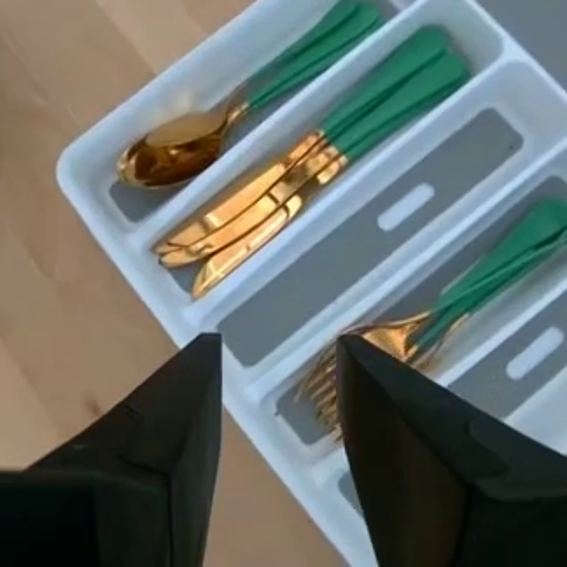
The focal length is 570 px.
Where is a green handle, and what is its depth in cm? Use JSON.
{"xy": [296, 70], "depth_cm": 37.0}
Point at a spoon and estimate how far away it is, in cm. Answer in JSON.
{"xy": [175, 153], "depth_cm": 34.5}
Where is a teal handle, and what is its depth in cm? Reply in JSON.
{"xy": [424, 48], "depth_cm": 36.2}
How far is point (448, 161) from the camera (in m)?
0.36
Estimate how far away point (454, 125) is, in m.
0.36
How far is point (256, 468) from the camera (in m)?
0.34
